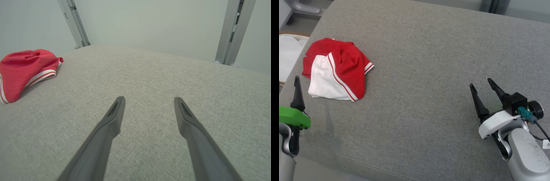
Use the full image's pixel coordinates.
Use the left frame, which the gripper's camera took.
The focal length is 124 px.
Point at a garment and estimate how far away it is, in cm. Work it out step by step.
Position in the image: (21, 68)
Endpoints: (13, 53), (33, 84)
Apparent size = sqrt((33 - 13)^2 + (84 - 53)^2) = 37 px
True size: about 7.9 cm
Distance = focal length * true size / apparent size = 124 * 7.9 / 37 = 26.5 cm
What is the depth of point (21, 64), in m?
0.258
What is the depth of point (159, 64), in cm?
28.1
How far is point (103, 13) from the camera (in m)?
0.754
